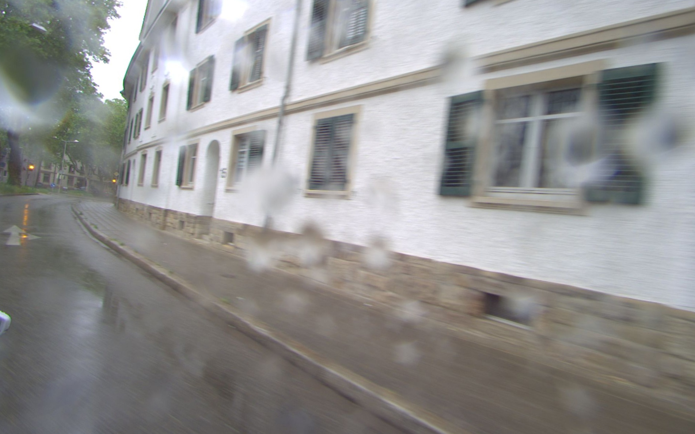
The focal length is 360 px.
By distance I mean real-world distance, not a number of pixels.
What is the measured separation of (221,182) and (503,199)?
8.88m

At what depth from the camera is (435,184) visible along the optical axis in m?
5.84

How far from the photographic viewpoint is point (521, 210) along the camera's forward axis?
4.85 metres

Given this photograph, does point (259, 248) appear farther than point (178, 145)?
No

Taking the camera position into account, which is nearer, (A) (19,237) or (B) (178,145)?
(A) (19,237)

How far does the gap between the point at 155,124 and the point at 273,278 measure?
47.9 feet

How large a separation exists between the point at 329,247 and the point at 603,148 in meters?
4.80

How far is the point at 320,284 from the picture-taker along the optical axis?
7336 millimetres

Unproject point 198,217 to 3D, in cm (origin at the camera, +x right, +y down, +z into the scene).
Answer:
(-520, 3, 1258)

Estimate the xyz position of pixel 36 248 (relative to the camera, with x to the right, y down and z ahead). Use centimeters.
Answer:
(-744, 74, 864)

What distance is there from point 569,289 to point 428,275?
196 cm

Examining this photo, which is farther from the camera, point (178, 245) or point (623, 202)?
point (178, 245)

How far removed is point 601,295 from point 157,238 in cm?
1240

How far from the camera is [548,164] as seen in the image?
896 centimetres

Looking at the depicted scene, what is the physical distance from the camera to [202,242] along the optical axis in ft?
39.4

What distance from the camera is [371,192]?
22.2 feet

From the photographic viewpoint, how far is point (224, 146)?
1147 cm

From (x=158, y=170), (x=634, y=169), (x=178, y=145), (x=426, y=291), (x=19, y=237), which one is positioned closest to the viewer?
(x=634, y=169)

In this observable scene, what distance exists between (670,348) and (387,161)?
14.8ft

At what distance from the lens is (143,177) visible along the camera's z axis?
19.8m

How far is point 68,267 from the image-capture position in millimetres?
6965

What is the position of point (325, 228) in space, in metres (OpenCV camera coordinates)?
(-0.48, 0.24, 7.61)

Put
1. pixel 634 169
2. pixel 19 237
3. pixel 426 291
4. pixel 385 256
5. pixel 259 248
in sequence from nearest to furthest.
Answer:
1. pixel 634 169
2. pixel 426 291
3. pixel 385 256
4. pixel 259 248
5. pixel 19 237
